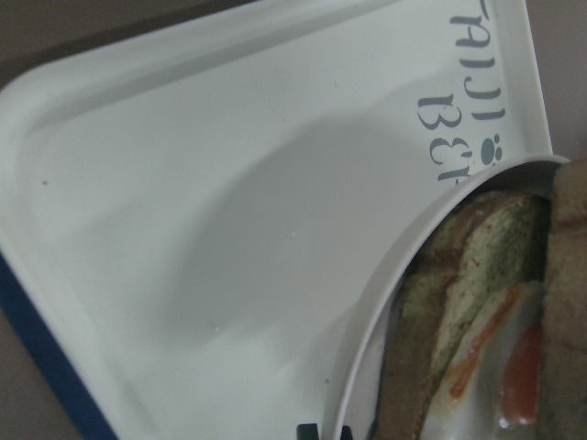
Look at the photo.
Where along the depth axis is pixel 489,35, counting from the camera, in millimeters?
232 mm.
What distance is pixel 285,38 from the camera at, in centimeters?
16.8 cm.
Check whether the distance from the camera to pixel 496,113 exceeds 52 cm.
No.
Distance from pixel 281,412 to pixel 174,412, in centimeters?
4.8 cm.
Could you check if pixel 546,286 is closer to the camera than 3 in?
No.
